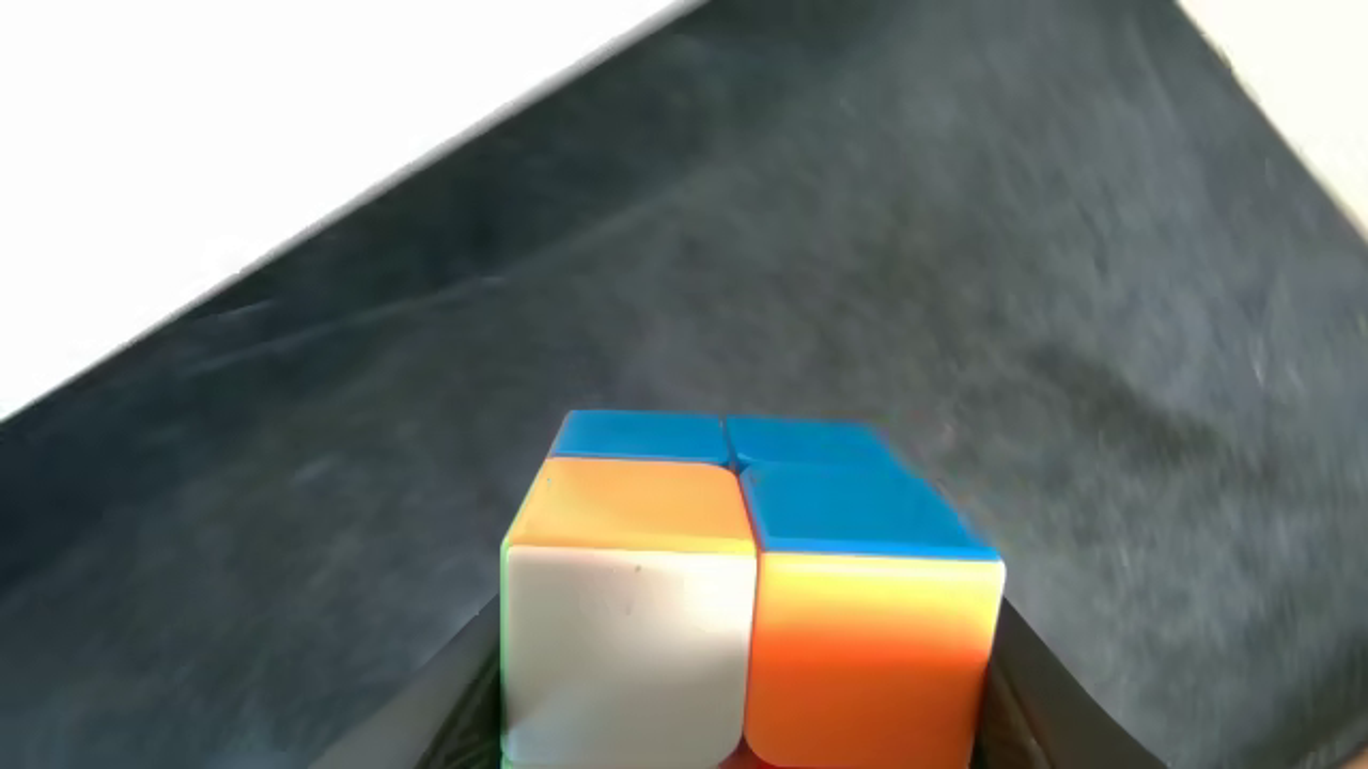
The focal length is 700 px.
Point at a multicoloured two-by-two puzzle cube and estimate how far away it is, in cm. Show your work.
Position in the image: (753, 584)
Endpoints: (503, 590), (1001, 590)
Span in the image = 1001 - 503 = 498 px
Actual span ~ 5.2 cm
Depth = focal length * actual span / span in the image = 700 * 5.2 / 498 = 7.3 cm
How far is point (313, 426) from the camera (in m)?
0.329
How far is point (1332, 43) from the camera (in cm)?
34.6
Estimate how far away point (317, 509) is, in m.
0.325
